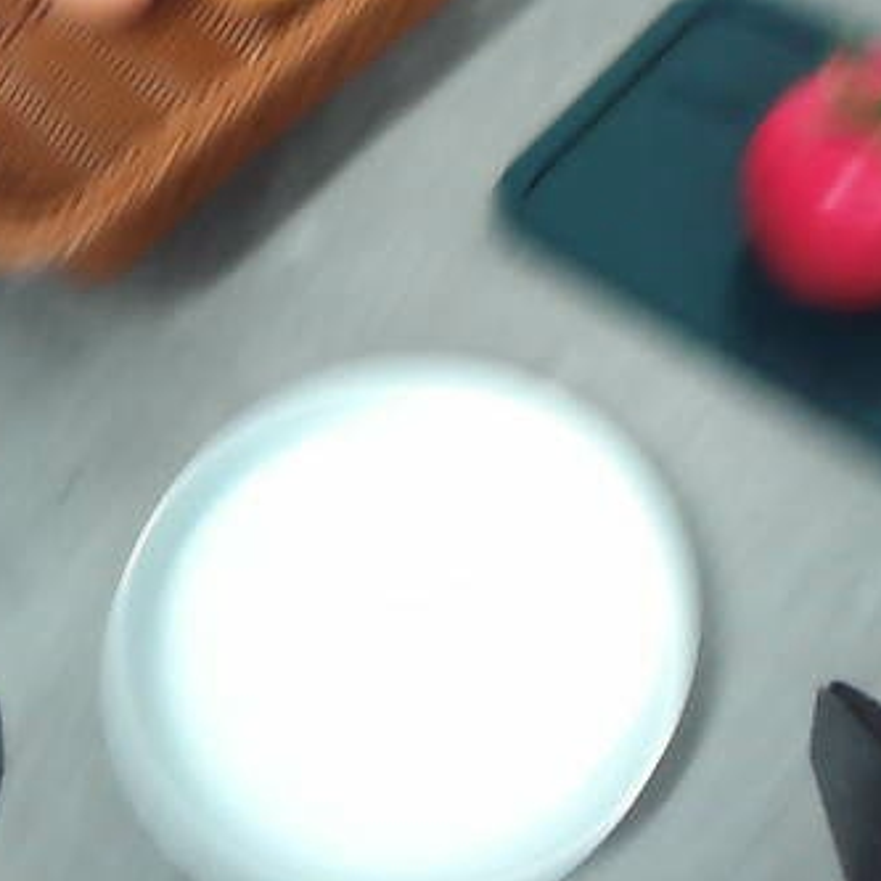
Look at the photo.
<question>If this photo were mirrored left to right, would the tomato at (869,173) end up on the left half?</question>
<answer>yes</answer>
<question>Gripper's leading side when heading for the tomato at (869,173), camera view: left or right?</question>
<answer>right</answer>
